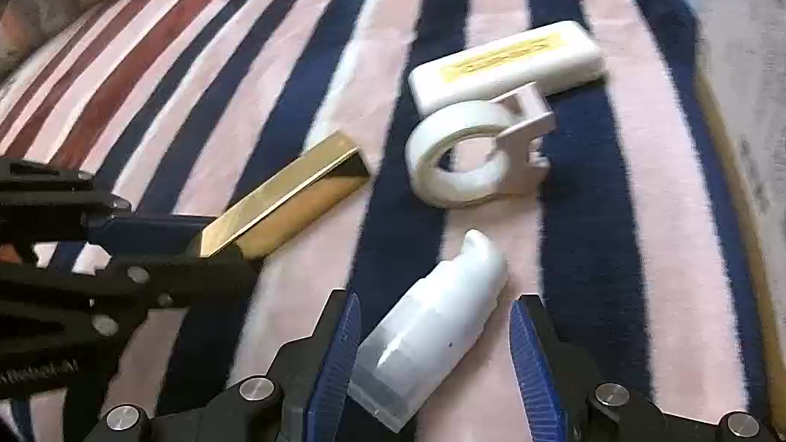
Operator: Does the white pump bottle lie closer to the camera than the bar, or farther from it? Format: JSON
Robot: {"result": "closer"}
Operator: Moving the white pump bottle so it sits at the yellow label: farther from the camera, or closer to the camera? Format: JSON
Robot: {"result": "farther"}
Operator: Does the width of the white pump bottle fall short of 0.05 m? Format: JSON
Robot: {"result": true}
